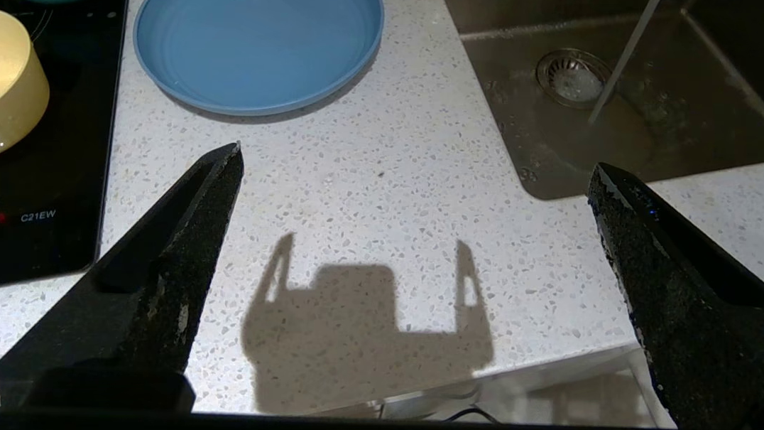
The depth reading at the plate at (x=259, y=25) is 40cm.
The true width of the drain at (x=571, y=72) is 10cm.
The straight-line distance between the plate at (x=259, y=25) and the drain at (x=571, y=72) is 51cm.
